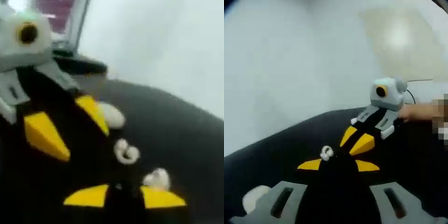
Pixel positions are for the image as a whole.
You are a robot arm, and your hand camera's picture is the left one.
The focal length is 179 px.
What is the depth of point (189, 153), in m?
0.248
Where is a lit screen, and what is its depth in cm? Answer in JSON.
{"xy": [50, 2], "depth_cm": 60.6}
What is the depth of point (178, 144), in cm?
27.1
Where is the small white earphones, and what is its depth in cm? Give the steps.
Location: (126, 150)
Edge pixels: (114, 145), (136, 160)
Apparent span = sqrt((136 - 114)^2 + (160 - 145)^2) = 27 px
True span: about 3.1 cm
Depth = focal length * true span / apparent span = 179 * 3.1 / 27 = 20.6 cm
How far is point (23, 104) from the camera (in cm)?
14.8
